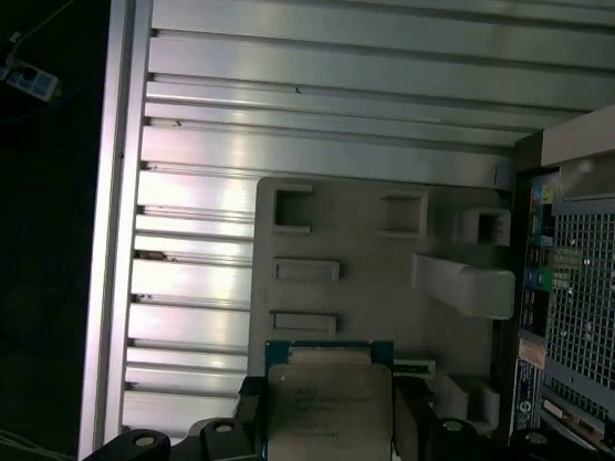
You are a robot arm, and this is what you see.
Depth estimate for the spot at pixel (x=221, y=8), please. 385 millimetres
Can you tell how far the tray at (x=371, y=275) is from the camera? 387 millimetres
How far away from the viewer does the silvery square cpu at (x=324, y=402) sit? 150 millimetres
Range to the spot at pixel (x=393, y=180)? 393 millimetres
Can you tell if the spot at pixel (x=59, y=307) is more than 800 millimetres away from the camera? yep
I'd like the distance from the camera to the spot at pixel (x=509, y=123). 395 millimetres
